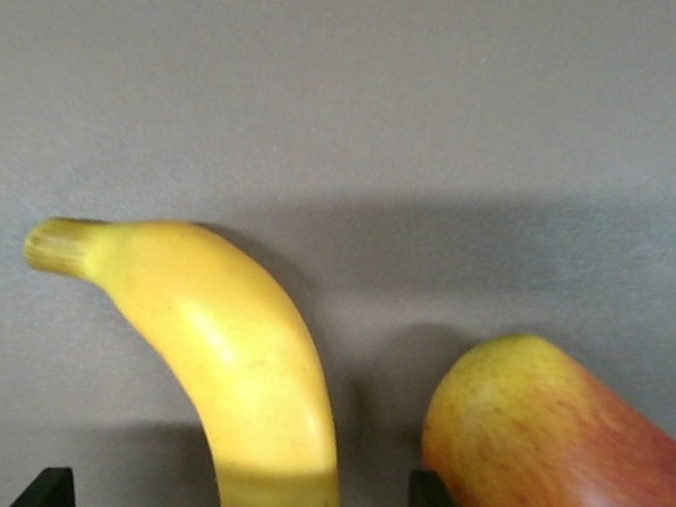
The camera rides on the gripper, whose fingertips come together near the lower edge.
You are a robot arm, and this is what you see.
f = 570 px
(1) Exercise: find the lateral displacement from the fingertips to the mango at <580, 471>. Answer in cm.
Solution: 8.1 centimetres to the right
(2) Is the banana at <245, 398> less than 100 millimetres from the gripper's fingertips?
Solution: Yes
